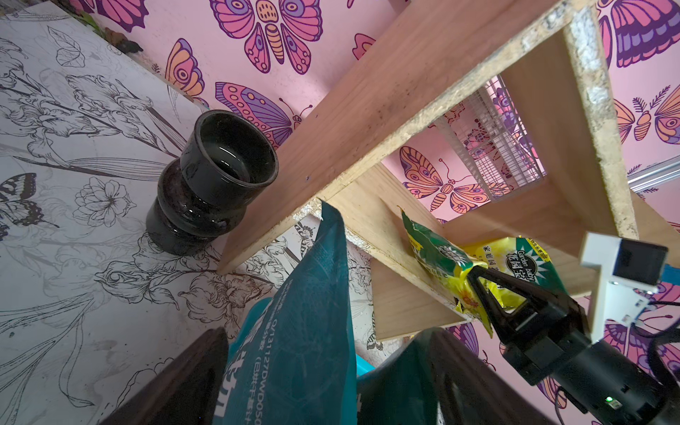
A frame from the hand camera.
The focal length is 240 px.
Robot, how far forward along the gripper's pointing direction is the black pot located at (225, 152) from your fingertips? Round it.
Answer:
Around 22 cm.
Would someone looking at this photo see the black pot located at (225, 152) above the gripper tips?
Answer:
Yes.
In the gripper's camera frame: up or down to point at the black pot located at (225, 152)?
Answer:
Up.
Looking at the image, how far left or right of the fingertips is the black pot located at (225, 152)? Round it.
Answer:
Left 13 cm.
